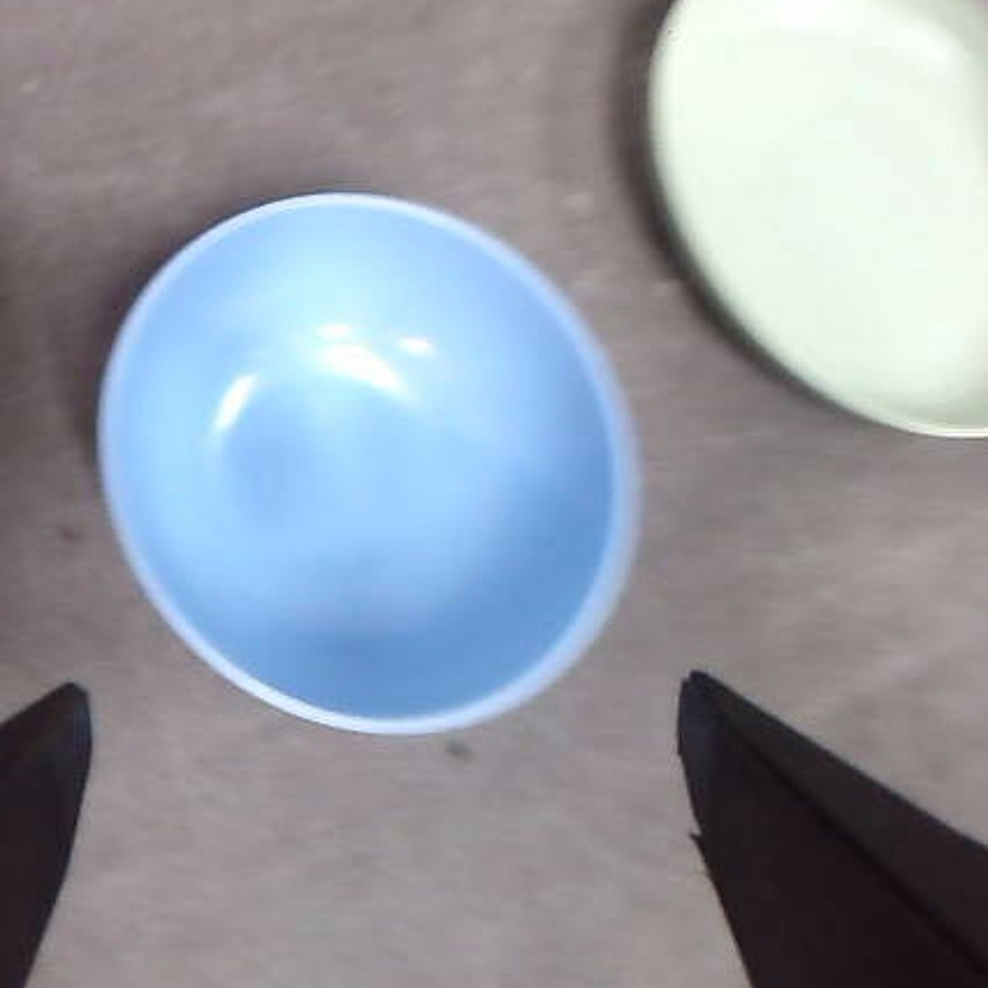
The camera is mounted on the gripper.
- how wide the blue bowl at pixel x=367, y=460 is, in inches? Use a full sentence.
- The true width of the blue bowl at pixel x=367, y=460 is 5.5 inches.
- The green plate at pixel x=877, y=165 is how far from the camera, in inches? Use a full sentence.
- The camera is separated from the green plate at pixel x=877, y=165 by 15.9 inches.
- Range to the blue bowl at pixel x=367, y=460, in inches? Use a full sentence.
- The distance between the lens and the blue bowl at pixel x=367, y=460 is 12.0 inches.
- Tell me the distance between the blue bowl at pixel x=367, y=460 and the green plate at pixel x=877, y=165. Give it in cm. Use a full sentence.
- The real-world distance between the blue bowl at pixel x=367, y=460 and the green plate at pixel x=877, y=165 is approximately 24.4 centimeters.
